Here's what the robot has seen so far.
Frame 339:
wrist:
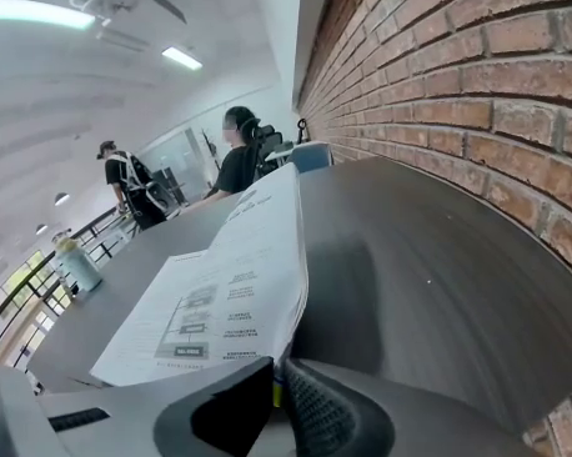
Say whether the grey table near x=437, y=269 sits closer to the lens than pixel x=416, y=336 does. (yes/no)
No.
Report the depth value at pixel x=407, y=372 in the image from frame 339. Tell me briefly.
Somewhere near 3.8 inches.
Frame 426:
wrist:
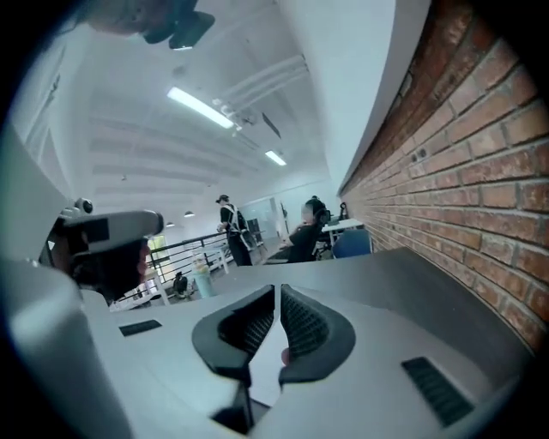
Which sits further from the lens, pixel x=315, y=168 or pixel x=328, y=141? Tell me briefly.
Looks like pixel x=315, y=168.
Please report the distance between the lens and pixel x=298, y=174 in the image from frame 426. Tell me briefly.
The camera is 203.4 inches from pixel x=298, y=174 in the image from frame 426.
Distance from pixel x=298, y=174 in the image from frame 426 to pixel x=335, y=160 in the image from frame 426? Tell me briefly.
About 126.8 inches apart.
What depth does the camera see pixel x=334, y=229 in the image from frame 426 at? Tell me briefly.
Pixel x=334, y=229 in the image from frame 426 sits about 74.0 inches away.
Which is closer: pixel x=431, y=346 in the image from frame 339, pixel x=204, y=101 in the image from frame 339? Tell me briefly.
Pixel x=431, y=346 in the image from frame 339 is the nearer one.
